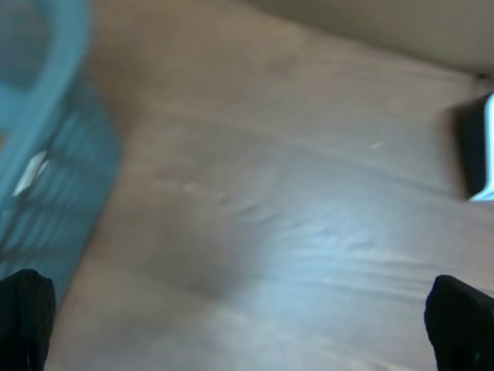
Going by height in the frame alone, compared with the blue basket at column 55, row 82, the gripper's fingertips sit lower.
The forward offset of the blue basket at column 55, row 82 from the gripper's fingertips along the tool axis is 0.132 m.
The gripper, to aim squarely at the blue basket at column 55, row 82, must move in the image up.
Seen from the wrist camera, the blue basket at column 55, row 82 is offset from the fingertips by 0.095 m to the left.
